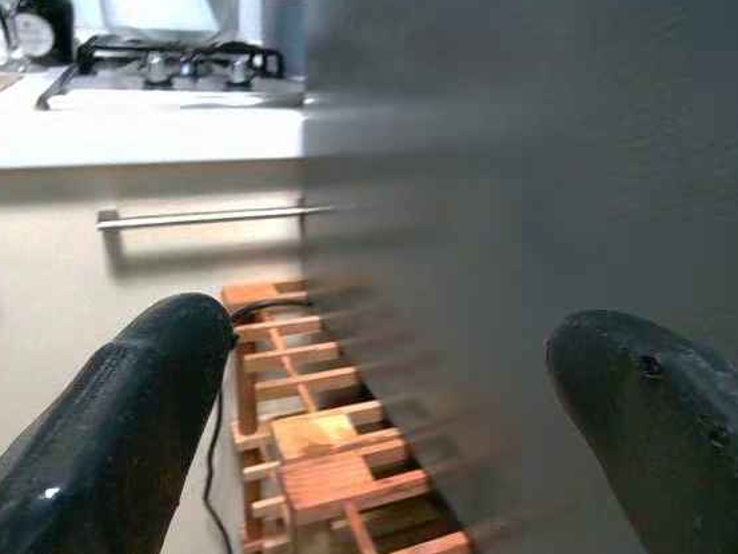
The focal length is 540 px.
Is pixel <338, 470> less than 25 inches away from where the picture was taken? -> yes
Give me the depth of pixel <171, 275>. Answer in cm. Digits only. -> 51.5
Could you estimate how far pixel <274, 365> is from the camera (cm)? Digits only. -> 46.2
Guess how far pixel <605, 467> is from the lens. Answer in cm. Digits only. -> 9.0
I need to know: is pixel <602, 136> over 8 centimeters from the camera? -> yes
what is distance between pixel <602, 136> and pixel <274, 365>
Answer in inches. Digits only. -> 13.7
